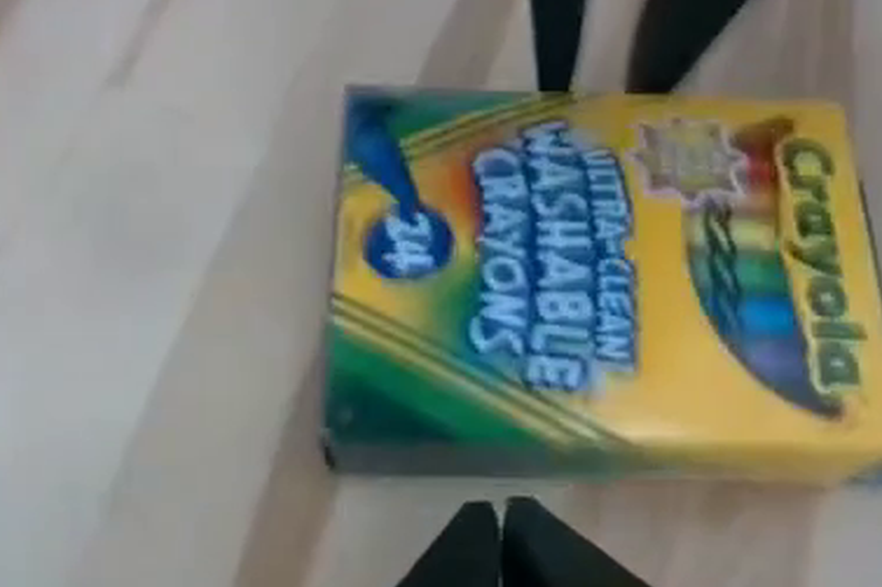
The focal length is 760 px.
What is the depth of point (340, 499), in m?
0.138
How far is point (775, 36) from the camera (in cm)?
17.3
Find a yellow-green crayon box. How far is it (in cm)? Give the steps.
Position in the image: (609, 314)
Opposite edges: (334, 279), (881, 291)
Span in the image = sqrt((881 - 334)^2 + (291 - 279)^2) = 547 px
Actual span: about 9.3 cm
Distance from the camera = focal length * actual span / span in the image = 760 * 9.3 / 547 = 12.9 cm
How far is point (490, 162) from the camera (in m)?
0.136
